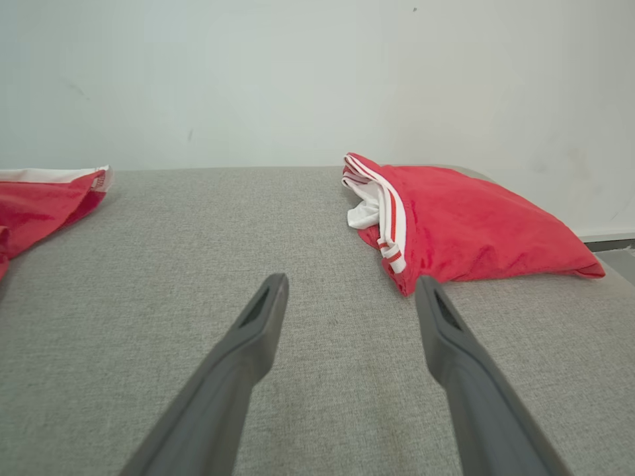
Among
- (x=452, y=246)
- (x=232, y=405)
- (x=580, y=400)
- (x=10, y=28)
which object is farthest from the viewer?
(x=10, y=28)

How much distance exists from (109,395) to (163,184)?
9.78 inches

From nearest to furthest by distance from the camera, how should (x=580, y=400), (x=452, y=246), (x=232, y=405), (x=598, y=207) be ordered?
(x=232, y=405)
(x=580, y=400)
(x=452, y=246)
(x=598, y=207)

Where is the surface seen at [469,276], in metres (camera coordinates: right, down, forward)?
(0.115, 0.030, 0.235)

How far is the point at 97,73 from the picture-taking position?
1.707ft

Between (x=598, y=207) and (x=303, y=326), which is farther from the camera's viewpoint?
(x=598, y=207)

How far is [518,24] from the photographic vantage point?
52.3 centimetres

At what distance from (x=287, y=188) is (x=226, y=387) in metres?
0.30

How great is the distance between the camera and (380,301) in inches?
8.61

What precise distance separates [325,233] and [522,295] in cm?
16.4

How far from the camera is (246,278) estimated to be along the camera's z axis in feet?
0.77

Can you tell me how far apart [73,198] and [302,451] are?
0.28m

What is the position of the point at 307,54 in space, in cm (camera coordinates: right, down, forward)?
(-1.6, -29.7, 52.7)

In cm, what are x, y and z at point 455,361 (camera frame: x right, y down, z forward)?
(3.3, 2.9, 7.4)

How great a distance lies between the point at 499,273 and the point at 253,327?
8.61 inches

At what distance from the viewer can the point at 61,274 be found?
9.41 inches

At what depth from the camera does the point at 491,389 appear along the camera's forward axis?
0.212 ft

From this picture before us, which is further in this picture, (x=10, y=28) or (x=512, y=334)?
(x=10, y=28)

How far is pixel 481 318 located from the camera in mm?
212

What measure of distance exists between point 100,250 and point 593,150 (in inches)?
36.32

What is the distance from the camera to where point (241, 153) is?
23.94 inches

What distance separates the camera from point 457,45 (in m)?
0.54

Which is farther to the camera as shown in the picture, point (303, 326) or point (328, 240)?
point (328, 240)
